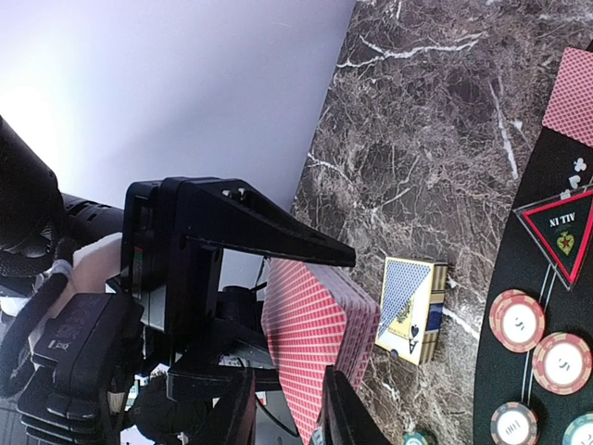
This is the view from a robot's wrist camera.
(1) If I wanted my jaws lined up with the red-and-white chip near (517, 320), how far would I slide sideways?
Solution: 6.1 inches right.
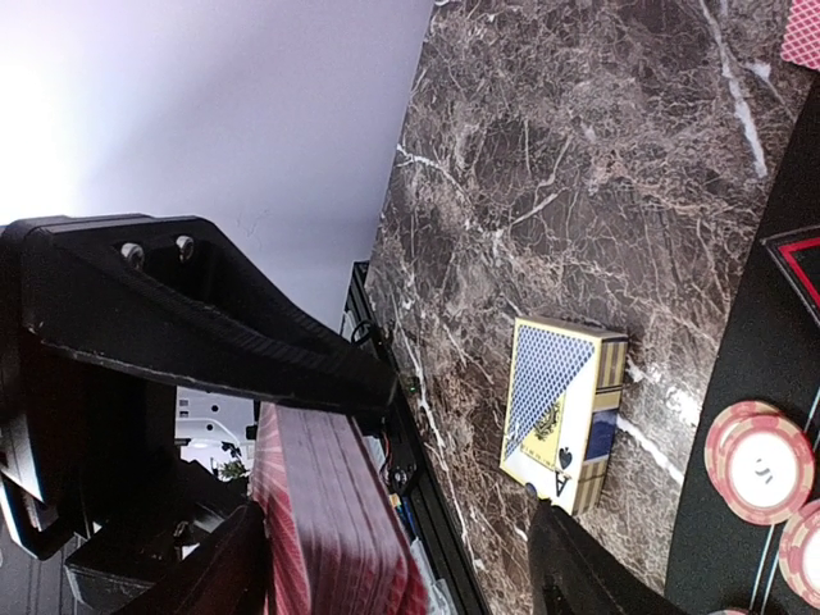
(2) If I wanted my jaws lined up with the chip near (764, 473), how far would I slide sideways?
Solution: 4.9 inches right.
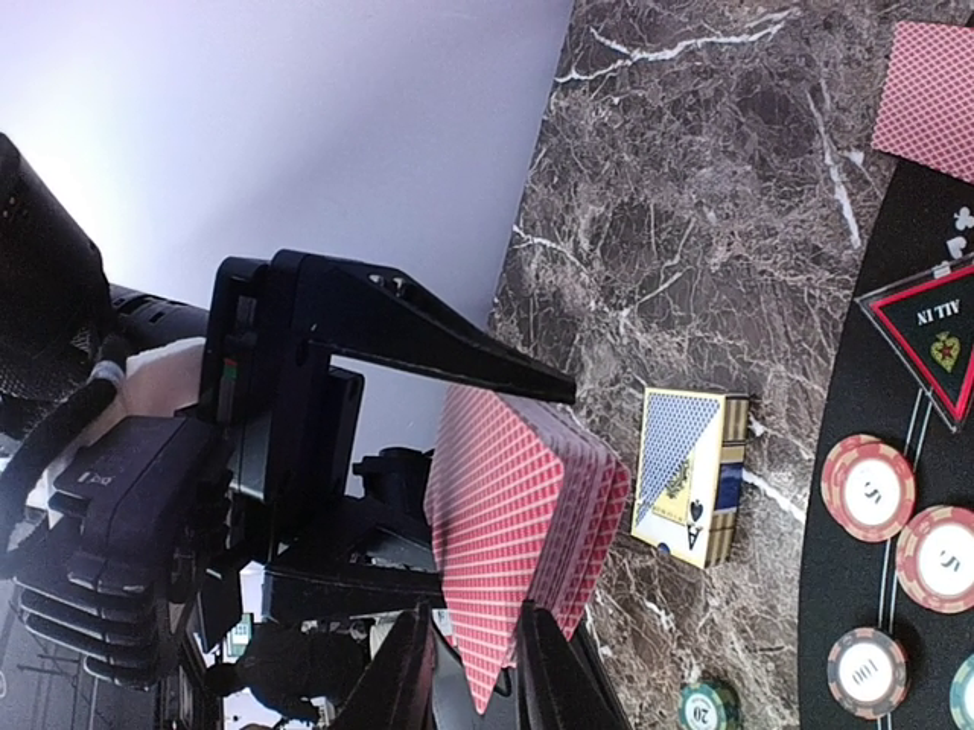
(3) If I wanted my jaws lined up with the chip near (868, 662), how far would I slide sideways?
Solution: 6.2 inches right.
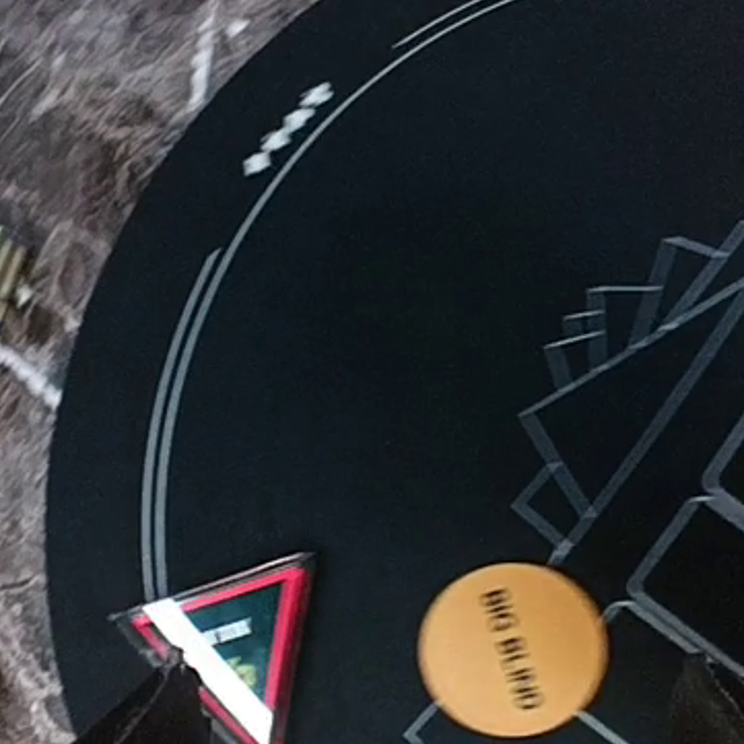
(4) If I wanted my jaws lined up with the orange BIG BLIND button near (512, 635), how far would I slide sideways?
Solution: 0.8 inches right.
